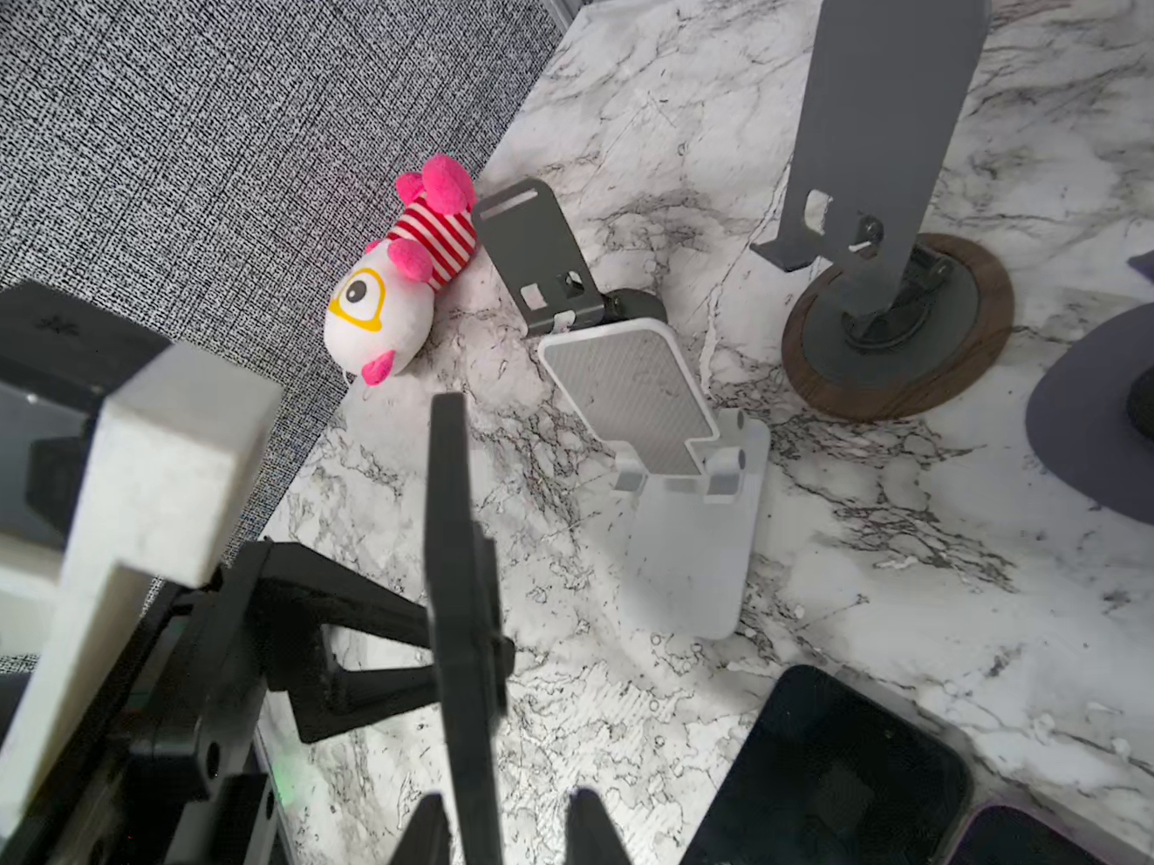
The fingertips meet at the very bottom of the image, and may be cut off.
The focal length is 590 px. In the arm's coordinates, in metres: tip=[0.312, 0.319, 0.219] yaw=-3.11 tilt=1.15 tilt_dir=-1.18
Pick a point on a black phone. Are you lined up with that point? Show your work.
Black phone: pixel (836, 812)
Going straight down, the gripper lands at: (811, 855)
Offset right in the picture ≈ 0.012 m
Offset up in the picture ≈ 0.014 m
Picture right, in the arm's axes = (cos(yaw), sin(yaw)) = (cos(-3.11), sin(-3.11)) = (-1.000, -0.032)
Picture up, in the arm's axes = (-sin(yaw), cos(yaw)) = (0.032, -1.000)
Move = offset right × picture right + offset up × picture up = 0.012 × (-1.000, -0.032) + 0.014 × (0.032, -1.000) = (-0.012, -0.014) m
New position = tip + move = (0.312, 0.319) + (-0.012, -0.014) = (0.300, 0.305) m
Distance to move = √((-0.012)² + (-0.014)²) = 0.018 m
Lined up (within 0.02 m)? 0.018 < 0.02, so yes
